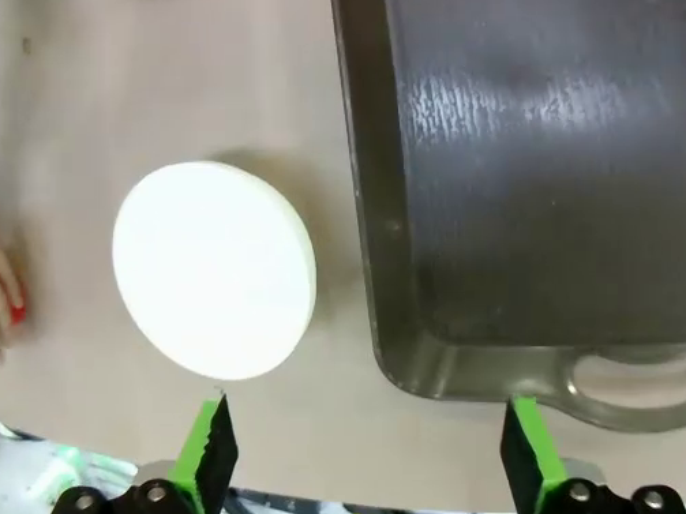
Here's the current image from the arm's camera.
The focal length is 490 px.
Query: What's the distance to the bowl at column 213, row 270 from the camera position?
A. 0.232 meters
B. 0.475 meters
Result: A
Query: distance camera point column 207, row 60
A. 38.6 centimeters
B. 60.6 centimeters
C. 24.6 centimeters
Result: C
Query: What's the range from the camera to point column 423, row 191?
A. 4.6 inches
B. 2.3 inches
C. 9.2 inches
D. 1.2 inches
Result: C
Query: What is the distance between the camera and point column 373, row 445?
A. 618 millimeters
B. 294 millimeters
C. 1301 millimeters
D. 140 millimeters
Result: B
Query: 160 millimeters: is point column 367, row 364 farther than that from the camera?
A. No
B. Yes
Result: B
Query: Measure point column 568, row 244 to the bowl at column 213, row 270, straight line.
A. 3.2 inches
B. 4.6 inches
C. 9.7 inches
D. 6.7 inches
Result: D
